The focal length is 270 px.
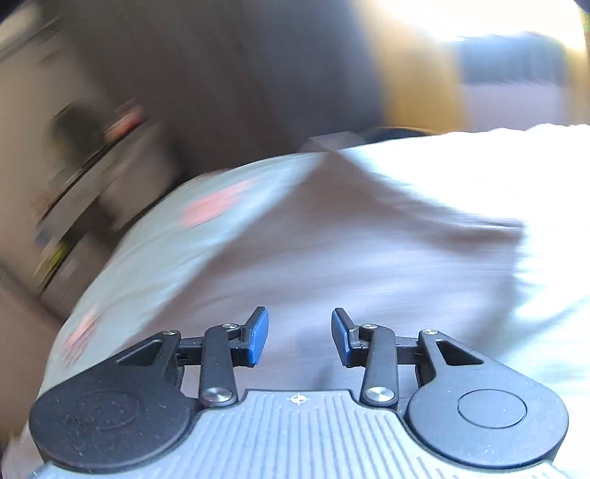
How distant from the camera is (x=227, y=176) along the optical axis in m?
0.52

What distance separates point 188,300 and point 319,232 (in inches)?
6.45

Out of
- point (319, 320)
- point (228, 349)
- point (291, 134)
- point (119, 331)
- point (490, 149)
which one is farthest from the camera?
point (291, 134)

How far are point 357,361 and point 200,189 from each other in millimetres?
522

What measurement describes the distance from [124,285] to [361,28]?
3.287 feet

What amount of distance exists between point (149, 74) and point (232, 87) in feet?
1.90

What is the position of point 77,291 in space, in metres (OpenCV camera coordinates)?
(-1.176, 0.219, 1.119)

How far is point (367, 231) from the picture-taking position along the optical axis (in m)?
0.23

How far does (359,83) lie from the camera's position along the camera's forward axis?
0.86 meters

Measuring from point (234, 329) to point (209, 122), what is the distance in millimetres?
1412

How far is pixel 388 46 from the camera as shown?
0.71m

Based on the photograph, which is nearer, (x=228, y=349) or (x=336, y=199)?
(x=228, y=349)

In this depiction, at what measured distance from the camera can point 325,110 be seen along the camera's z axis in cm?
99.3

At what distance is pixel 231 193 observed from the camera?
1.465 ft

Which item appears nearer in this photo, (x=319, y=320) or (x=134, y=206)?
(x=319, y=320)

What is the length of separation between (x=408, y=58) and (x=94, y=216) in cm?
169.9

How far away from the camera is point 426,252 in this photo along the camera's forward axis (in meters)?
0.19

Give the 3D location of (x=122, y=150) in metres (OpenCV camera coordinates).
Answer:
(-1.039, -0.597, 1.327)

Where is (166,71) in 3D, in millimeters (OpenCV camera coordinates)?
(-669, -920, 1079)

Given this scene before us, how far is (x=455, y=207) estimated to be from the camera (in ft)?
0.66

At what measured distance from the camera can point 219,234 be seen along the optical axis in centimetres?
36.8

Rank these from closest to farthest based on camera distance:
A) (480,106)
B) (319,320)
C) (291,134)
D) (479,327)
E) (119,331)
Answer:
(479,327)
(319,320)
(119,331)
(480,106)
(291,134)

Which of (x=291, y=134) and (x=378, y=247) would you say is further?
(x=291, y=134)
